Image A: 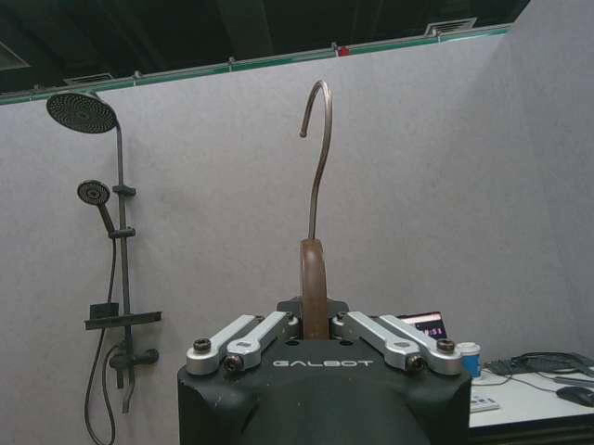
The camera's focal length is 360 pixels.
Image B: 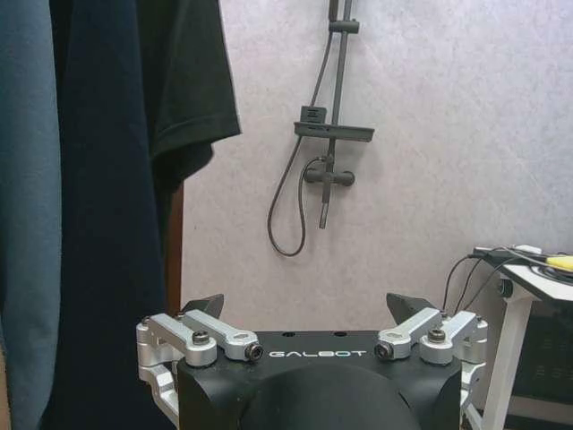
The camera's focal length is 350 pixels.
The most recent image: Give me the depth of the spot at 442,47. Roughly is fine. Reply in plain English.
That's 4 feet.
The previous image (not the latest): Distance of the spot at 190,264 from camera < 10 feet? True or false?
True
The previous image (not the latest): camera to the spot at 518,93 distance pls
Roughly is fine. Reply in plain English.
Roughly 5 feet.
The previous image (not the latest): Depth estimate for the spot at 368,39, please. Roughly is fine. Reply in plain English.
It's about 14 feet away.
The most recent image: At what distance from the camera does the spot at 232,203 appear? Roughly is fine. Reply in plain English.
The spot at 232,203 sits about 5 feet away.
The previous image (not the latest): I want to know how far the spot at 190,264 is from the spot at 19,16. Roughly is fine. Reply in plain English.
They're about 11 feet apart.
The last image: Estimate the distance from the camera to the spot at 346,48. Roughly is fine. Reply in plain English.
Close to 4 feet.
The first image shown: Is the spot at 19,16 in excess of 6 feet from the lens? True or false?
True
